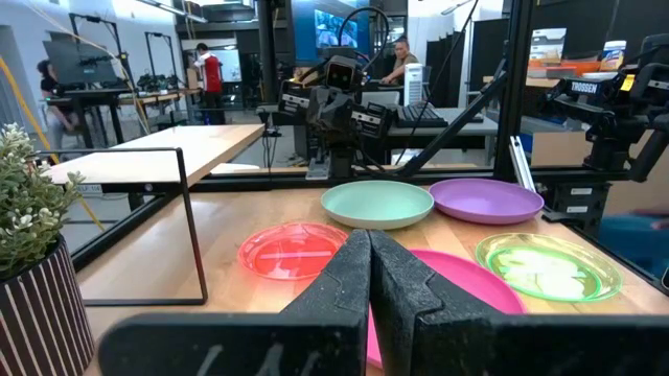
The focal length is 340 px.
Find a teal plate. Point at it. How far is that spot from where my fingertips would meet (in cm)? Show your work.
Where the fingertips would meet: pixel (368, 250), depth ≈ 11.0 cm
Teal plate: pixel (372, 204), depth ≈ 63.4 cm
Ahead = object depth - fingertip depth = 63.4 - 11.0 = 52.4 cm
Right of the fingertips ≈ 5.6 cm
Down from the fingertips ≈ 0.5 cm
Distance = sqrt(ahead^2 + right^2 + down^2) = sqrt(52.4^2 + 5.6^2 + 0.5^2) = 52.7 cm
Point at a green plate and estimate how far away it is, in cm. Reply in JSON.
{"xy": [547, 266], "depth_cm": 43.1}
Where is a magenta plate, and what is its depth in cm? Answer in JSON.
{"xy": [484, 202], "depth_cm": 64.0}
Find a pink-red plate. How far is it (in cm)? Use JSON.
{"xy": [477, 281], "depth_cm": 38.1}
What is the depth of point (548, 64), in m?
2.460
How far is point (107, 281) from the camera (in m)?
0.433
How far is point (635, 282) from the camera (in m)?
0.394
